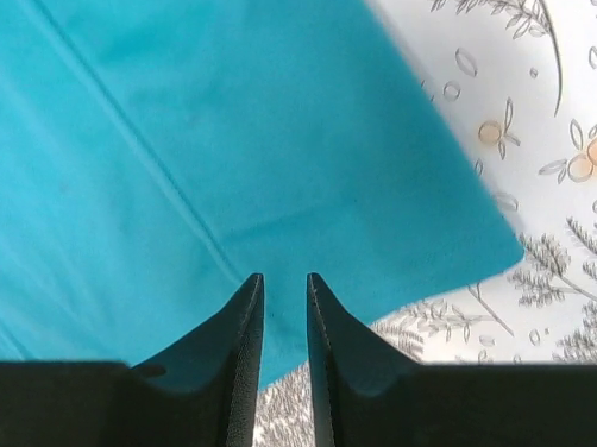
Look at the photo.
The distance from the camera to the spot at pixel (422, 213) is 20 cm.
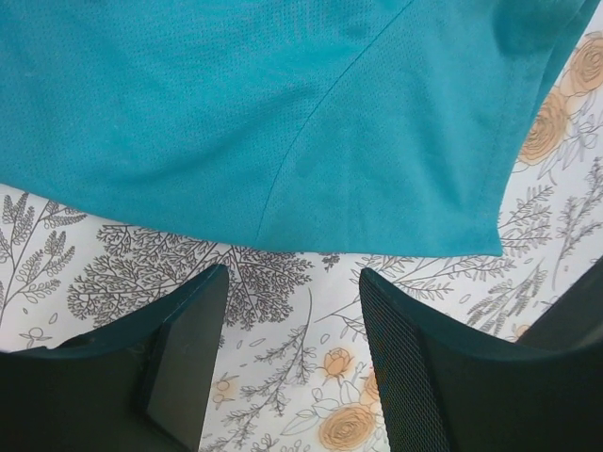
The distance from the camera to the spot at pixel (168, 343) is 8 cm.
